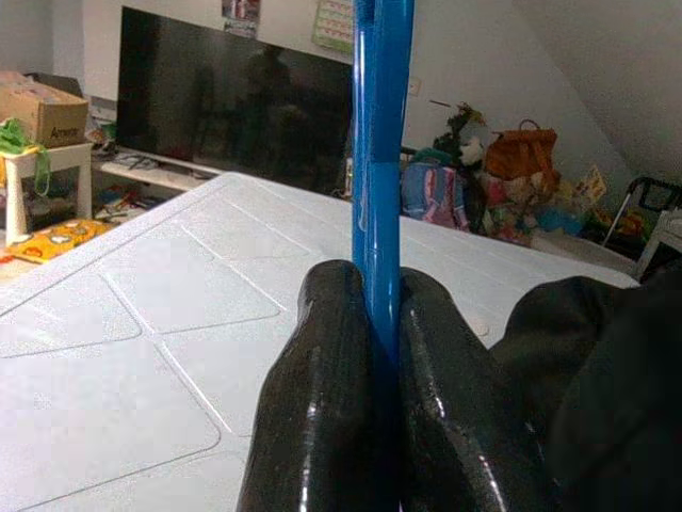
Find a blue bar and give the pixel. 379,192
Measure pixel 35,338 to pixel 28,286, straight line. 0.072 meters
